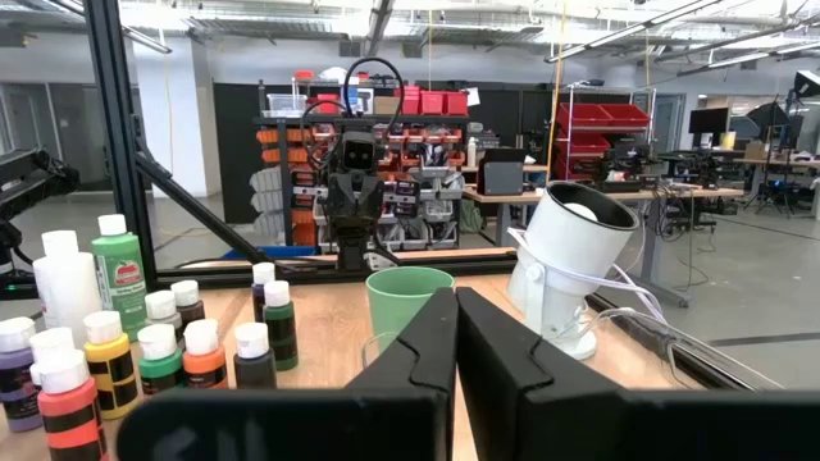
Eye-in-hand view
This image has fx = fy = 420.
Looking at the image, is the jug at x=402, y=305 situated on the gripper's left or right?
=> left
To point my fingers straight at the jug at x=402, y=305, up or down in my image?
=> down
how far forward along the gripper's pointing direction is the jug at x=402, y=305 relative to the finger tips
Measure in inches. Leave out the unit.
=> 8.8
